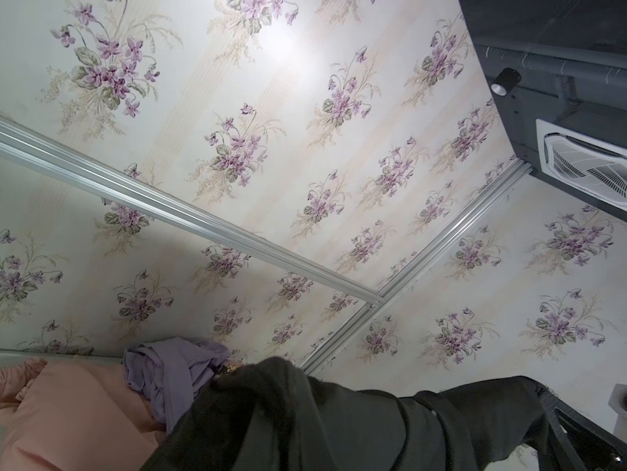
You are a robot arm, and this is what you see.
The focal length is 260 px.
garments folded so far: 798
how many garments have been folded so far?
798 garments
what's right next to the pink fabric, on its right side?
a purple cloth
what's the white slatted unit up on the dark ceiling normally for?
moving air, for cooling or ventilation
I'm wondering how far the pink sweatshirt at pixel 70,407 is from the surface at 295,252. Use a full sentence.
The vector from the surface at 295,252 to the pink sweatshirt at pixel 70,407 has a length of 49.3 cm.
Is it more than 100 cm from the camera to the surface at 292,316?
No.
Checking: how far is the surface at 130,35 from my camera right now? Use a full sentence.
From the lens, the surface at 130,35 is about 32.3 cm away.
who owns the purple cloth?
Can't tell who owns it from a photo.
